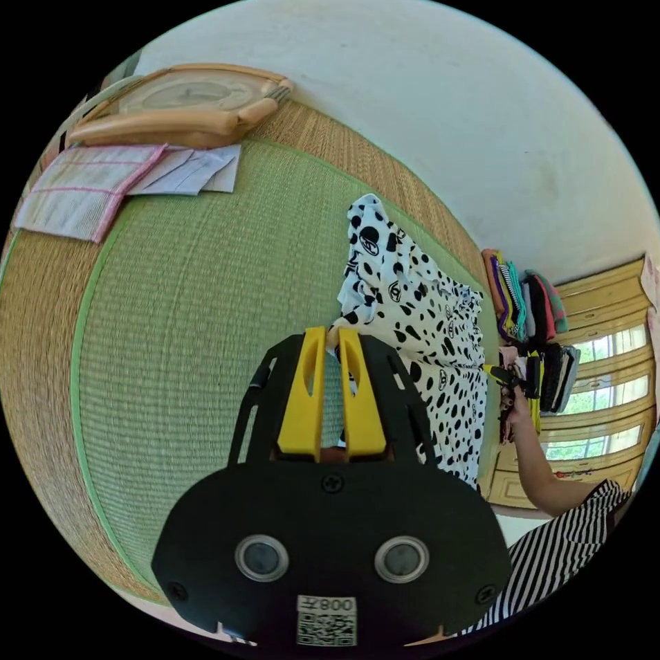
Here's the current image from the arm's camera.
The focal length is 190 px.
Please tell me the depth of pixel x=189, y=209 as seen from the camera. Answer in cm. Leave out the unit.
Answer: 17.2
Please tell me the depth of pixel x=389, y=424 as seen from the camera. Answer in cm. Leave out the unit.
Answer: 6.7
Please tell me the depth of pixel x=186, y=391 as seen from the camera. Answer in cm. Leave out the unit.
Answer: 15.0
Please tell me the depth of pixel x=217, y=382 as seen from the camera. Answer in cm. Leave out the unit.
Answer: 16.8
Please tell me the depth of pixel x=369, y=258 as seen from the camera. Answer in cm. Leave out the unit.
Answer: 28.3
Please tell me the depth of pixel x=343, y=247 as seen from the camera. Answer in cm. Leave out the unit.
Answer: 28.6
